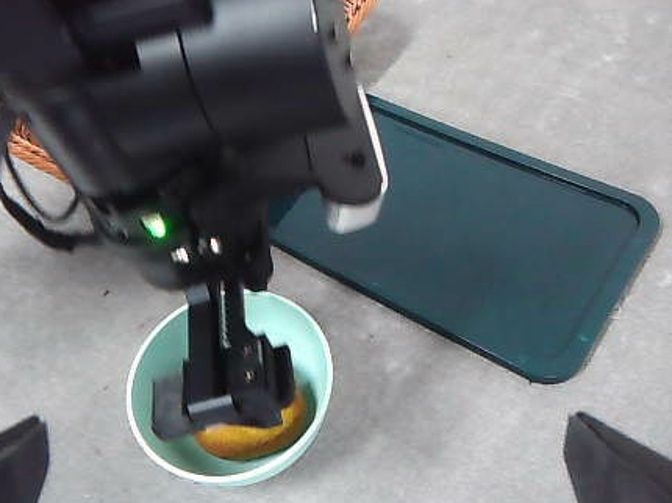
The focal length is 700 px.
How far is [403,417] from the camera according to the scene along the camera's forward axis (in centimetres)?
43.3

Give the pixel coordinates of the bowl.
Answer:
(147,377)

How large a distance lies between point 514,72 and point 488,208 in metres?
0.15

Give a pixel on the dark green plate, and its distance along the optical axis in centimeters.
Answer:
[482,241], 50.0 centimeters

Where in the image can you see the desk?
(529, 489)

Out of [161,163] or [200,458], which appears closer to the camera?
[161,163]

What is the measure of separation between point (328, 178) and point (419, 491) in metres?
0.22

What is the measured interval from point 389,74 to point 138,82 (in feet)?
1.40

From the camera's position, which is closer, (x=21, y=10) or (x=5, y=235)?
(x=21, y=10)

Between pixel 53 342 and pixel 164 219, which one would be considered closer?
pixel 164 219

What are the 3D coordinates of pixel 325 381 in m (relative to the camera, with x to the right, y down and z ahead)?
(-0.006, 0.074, 0.399)

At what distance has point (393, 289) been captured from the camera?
19.07 inches

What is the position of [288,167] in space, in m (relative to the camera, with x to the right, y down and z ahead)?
(-0.018, -0.032, 0.271)

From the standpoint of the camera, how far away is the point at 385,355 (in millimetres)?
459

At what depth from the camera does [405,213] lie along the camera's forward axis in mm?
522

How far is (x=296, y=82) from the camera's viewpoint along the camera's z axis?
0.22 m

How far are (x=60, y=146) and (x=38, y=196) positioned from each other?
38.0cm

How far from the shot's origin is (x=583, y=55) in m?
0.60

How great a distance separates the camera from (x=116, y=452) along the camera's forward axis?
43.9 centimetres

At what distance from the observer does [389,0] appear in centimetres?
67.5
